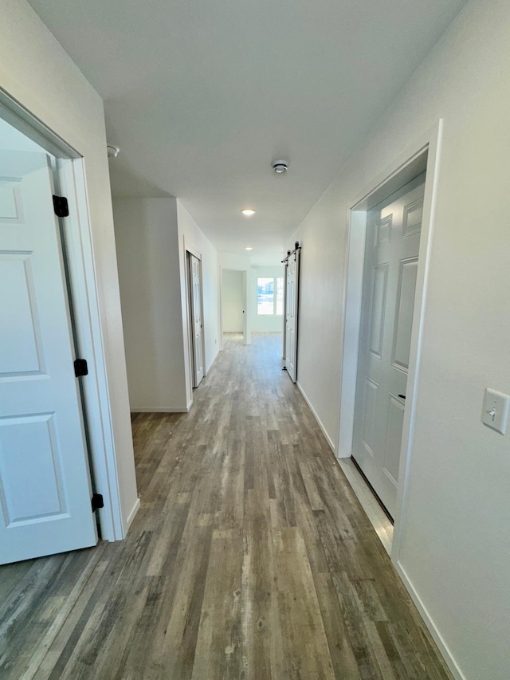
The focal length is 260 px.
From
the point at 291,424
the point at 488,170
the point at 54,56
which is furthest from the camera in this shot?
the point at 291,424

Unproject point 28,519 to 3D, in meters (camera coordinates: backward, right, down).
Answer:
(-1.40, -1.20, 0.95)

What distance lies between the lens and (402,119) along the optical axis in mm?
1306

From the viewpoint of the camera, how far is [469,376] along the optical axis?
36.5 inches

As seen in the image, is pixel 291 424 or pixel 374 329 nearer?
pixel 374 329

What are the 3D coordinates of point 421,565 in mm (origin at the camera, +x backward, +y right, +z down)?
(-1189, 750, 1018)

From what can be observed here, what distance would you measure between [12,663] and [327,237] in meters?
3.25

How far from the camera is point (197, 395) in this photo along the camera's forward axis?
152 inches

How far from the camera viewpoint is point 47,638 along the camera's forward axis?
111 centimetres

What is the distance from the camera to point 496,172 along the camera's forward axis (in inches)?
32.6

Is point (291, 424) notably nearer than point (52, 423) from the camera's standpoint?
No

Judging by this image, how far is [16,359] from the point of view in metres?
1.26

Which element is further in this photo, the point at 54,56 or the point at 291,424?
the point at 291,424

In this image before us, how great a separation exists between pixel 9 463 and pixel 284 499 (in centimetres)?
163

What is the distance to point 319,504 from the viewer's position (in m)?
1.83

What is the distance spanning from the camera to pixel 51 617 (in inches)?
46.6

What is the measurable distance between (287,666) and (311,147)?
8.96ft

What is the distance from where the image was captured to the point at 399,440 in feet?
5.22

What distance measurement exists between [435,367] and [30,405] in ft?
6.17

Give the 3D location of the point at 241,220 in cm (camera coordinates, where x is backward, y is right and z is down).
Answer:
(-372, -20, -169)

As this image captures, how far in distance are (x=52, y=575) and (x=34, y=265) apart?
1.57 m

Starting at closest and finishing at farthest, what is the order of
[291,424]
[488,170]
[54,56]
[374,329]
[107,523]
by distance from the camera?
1. [488,170]
2. [54,56]
3. [107,523]
4. [374,329]
5. [291,424]

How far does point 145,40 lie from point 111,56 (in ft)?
0.64
